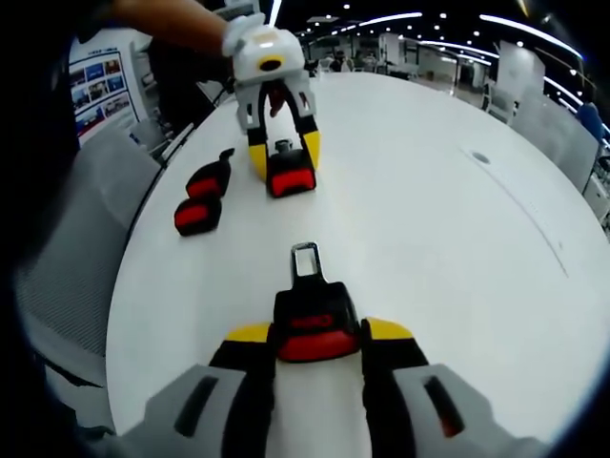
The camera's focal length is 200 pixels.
Question: Need depth of pixel x=249, y=208 from the camera. [cm]
Answer: 21.2 cm

Question: What is the depth value of pixel x=314, y=403 in cm?
Answer: 9.1 cm

Question: what depth is pixel x=408, y=342 at
[cm]
Answer: 7.2 cm

Question: Need to know how much deeper pixel x=425, y=133 is than pixel x=464, y=266. [cm]
Answer: 17.5 cm

Question: Find the real distance, not the image one, between pixel x=278, y=363 and pixel x=314, y=403. [cm]
Answer: 3.6 cm

